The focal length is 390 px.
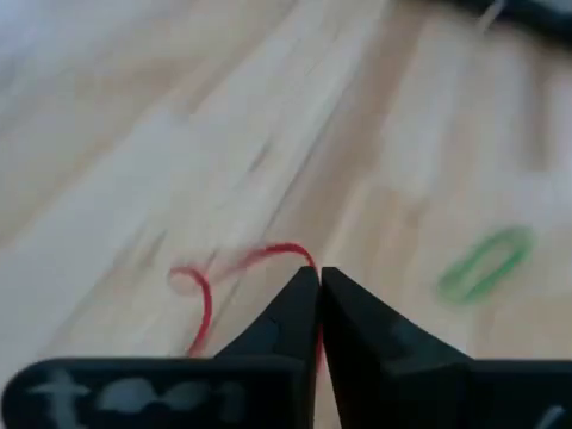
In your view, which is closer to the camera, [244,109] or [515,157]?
[244,109]

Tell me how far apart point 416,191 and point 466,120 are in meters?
0.094

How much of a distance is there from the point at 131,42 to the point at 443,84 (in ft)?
0.771

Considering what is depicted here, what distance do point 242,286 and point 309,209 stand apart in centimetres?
5.9

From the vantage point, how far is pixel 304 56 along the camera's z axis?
288 millimetres

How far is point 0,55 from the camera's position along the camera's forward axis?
224mm

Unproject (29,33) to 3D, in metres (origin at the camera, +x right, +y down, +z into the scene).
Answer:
(-0.159, -0.112, 0.238)

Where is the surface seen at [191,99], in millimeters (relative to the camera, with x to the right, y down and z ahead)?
(-58, -71, 238)

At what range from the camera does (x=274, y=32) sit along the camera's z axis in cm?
29.6

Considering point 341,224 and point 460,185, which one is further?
point 460,185

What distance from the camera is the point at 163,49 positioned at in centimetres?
25.7

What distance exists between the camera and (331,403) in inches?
6.25

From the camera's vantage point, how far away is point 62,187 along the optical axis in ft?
0.609

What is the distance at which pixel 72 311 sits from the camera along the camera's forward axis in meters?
0.156

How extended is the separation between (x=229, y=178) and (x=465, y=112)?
195mm

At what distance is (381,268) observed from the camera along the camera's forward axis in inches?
7.88

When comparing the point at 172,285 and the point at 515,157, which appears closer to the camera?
the point at 172,285
